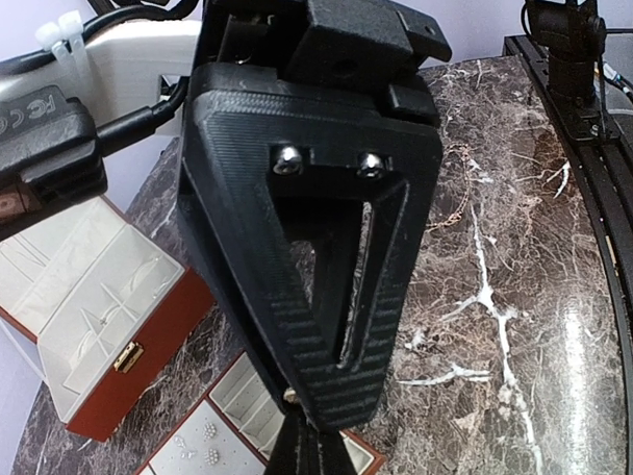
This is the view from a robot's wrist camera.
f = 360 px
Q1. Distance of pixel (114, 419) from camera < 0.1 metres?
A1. no

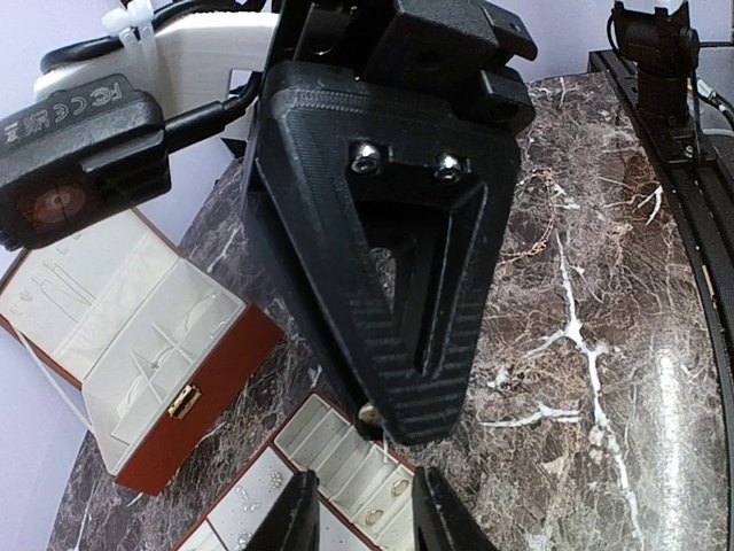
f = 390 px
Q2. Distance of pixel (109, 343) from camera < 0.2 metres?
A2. no

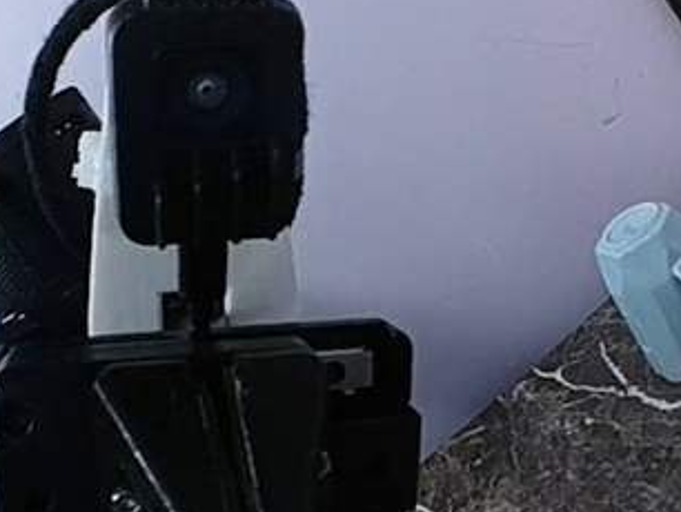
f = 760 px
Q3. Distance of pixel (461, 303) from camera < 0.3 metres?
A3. no

